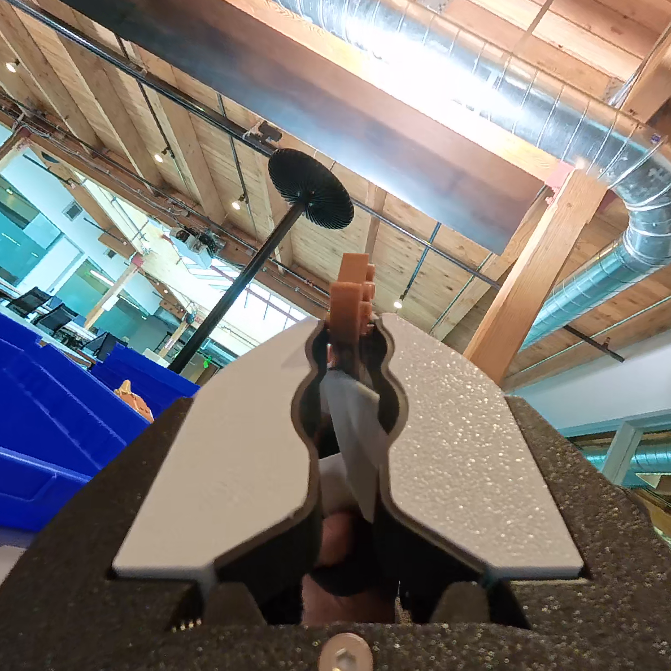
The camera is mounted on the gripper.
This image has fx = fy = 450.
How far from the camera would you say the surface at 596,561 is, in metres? Approximately 0.061 metres
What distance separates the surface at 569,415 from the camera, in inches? Approximately 151.9 inches
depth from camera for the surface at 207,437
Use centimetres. Approximately 8.5 centimetres
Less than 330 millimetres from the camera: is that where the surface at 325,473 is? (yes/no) Yes
